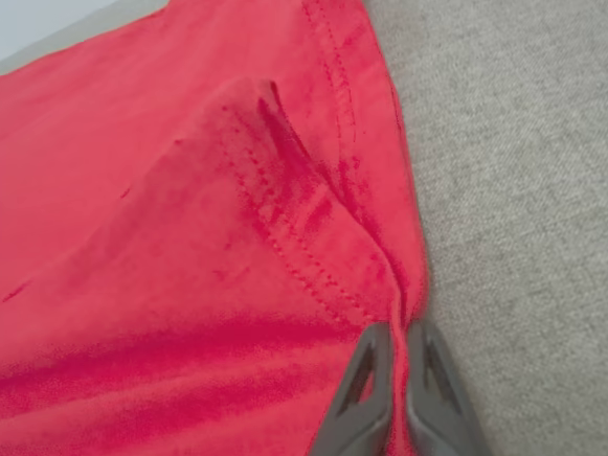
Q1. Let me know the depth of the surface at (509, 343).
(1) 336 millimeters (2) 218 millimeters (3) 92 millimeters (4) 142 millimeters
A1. (3) 92 millimeters

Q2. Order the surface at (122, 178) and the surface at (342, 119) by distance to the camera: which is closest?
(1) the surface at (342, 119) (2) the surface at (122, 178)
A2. (1) the surface at (342, 119)

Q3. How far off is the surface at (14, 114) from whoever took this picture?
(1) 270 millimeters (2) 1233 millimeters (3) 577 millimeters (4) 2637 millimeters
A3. (1) 270 millimeters

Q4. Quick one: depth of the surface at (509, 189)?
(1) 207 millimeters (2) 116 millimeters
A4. (2) 116 millimeters

